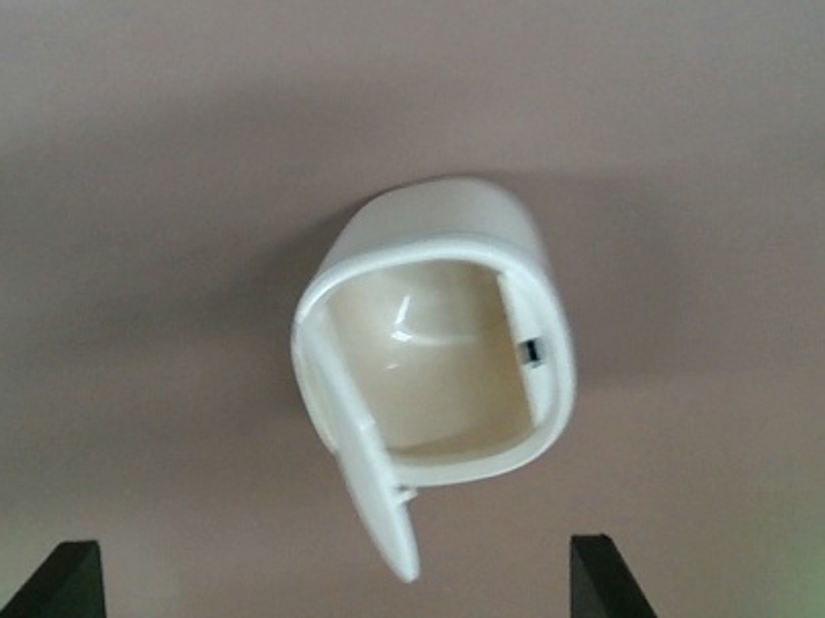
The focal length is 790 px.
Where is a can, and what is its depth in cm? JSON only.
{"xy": [437, 359], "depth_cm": 50.0}
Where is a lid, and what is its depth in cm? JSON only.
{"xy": [375, 486], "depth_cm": 37.2}
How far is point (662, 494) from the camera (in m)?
0.55
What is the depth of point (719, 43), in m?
0.43
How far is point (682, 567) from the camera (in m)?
0.58
